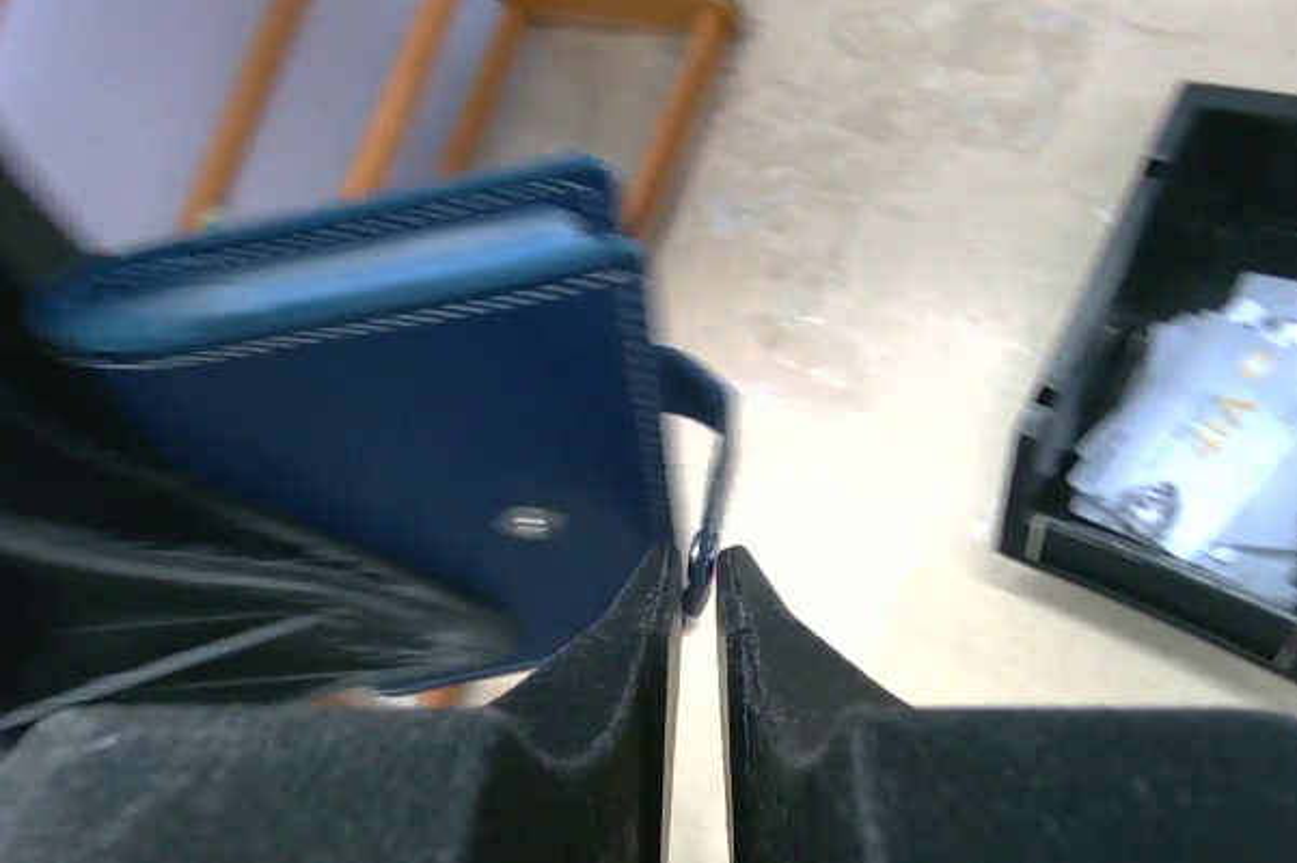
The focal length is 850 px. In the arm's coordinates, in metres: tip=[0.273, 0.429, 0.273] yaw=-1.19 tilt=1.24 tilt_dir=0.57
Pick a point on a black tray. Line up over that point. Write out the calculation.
Black tray: pixel (1259, 182)
Spot straight below the gripper: (992, 660)
Offset right in the image ≈ 0.126 m
Offset up in the image ≈ 0.168 m
Image right, in the arm's axes = (cos(yaw), sin(yaw)) = (cos(-1.19), sin(-1.19)) = (0.372, -0.928)
Image up, in the arm's axes = (-sin(yaw), cos(yaw)) = (0.928, 0.372)
Move = offset right · image right + offset up · image up = 0.126 · (0.372, -0.928) + 0.168 · (0.928, 0.372) = (0.203, -0.054) m
Goal = tip + move = (0.273, 0.429) + (0.203, -0.054) = (0.476, 0.375) m
Length of the move = √(0.203² + (-0.054)²) = 0.210 m
Lined up already (within 0.02 m)? 0.210 ≥ 0.02, so no
